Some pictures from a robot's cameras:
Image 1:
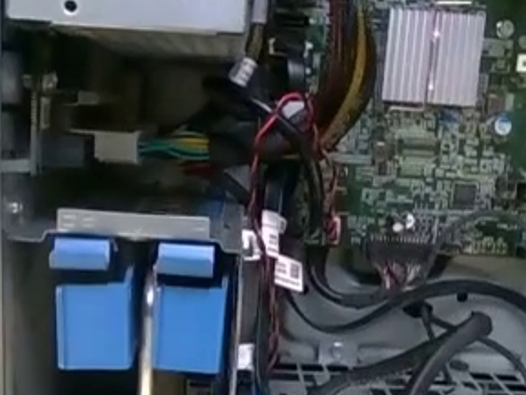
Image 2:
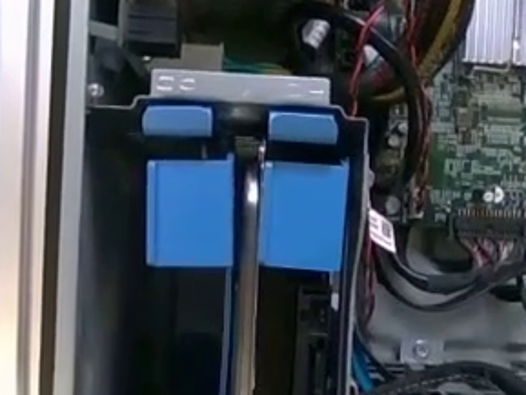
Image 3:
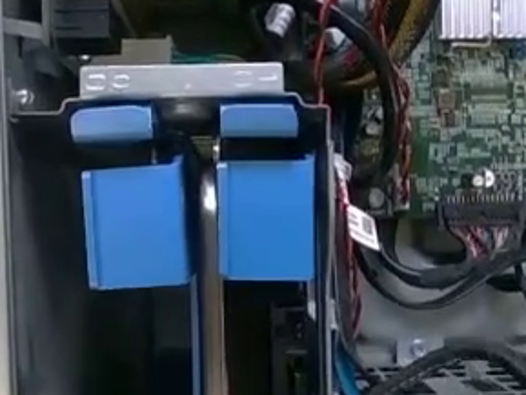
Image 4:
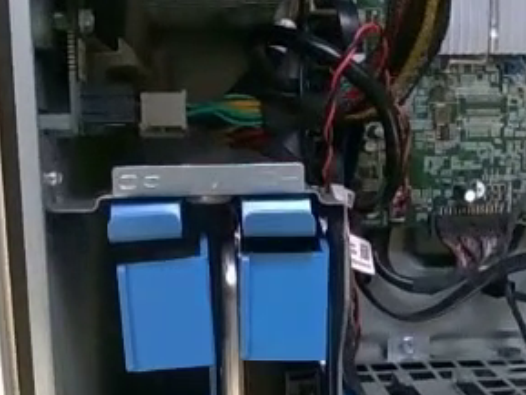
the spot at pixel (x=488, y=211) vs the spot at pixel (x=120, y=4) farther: The spot at pixel (x=488, y=211).
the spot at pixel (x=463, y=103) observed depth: 31.0 cm.
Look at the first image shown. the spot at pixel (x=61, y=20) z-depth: 19.1 cm.
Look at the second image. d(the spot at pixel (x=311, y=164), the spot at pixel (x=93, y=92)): 5.6 cm.
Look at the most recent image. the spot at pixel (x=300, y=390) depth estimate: 17.7 cm.
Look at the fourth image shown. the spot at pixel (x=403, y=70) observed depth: 24.8 cm.
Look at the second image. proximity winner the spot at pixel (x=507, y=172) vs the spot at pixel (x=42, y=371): The spot at pixel (x=42, y=371).
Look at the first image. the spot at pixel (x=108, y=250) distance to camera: 20.7 cm.
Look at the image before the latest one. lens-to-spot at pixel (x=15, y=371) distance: 14.4 cm.
